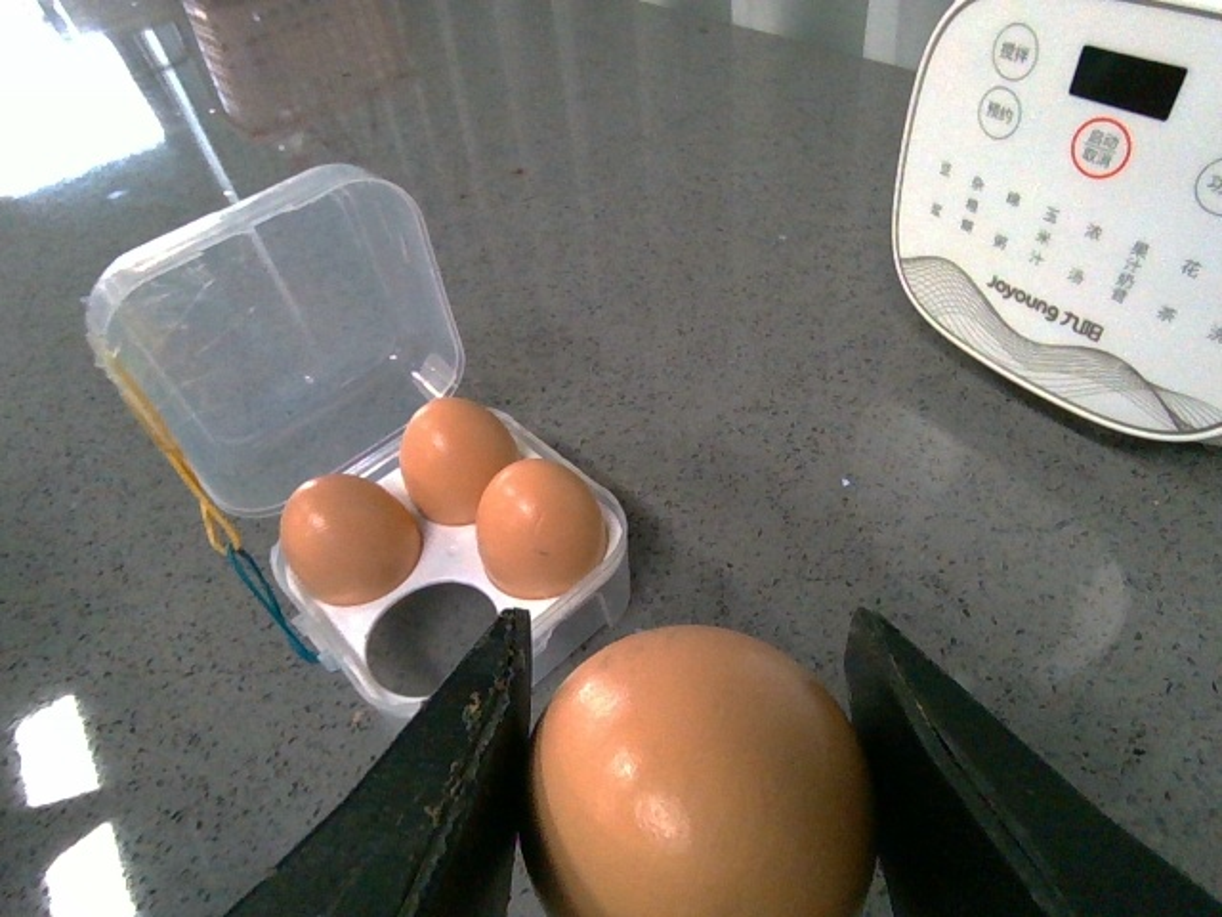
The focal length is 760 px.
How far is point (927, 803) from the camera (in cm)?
7.5
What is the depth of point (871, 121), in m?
0.496
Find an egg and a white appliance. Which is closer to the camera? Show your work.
Egg: at (697, 784), depth ≈ 7.8 cm
White appliance: at (1070, 230), depth ≈ 24.7 cm
Depths: 7.8 < 24.7
Closer to the camera: egg
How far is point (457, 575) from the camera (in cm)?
25.5
